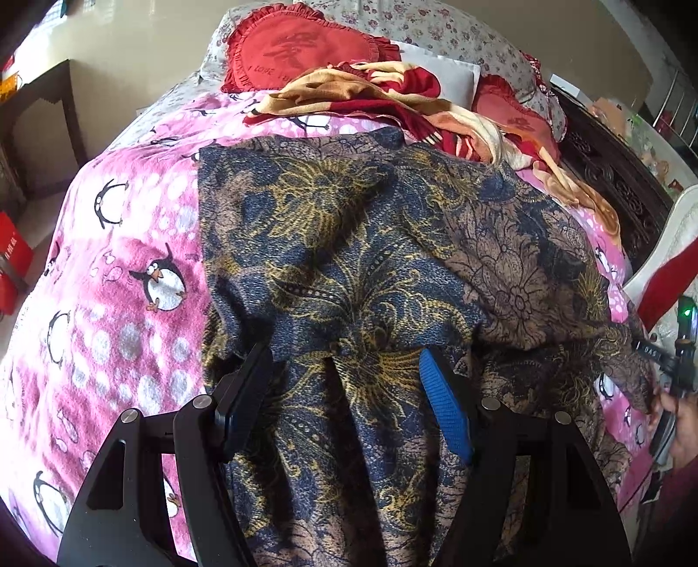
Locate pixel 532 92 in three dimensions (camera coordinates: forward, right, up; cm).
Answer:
(62.1, 70.4, 72.8)

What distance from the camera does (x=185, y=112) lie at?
0.31m

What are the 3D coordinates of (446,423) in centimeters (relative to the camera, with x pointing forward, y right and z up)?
(7.9, 3.5, -4.7)

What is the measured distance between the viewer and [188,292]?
0.537 feet

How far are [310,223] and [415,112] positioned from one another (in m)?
0.23

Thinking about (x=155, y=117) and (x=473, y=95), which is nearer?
(x=155, y=117)

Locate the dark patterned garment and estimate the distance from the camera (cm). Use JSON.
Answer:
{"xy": [349, 244], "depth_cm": 17.6}

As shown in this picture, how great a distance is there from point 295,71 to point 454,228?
528 millimetres

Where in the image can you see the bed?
[109, 271]

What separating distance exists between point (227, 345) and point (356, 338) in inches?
2.97

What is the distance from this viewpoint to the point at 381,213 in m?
0.18

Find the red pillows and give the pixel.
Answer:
[297, 52]

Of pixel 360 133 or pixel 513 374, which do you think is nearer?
pixel 513 374

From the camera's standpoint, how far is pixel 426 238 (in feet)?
0.61

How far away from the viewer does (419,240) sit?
7.27 inches

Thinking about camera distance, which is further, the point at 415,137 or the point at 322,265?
the point at 415,137

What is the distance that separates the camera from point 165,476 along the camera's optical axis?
0.335 feet

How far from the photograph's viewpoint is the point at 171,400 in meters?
0.13

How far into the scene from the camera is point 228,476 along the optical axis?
4.39 inches

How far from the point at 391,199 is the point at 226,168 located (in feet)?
0.41
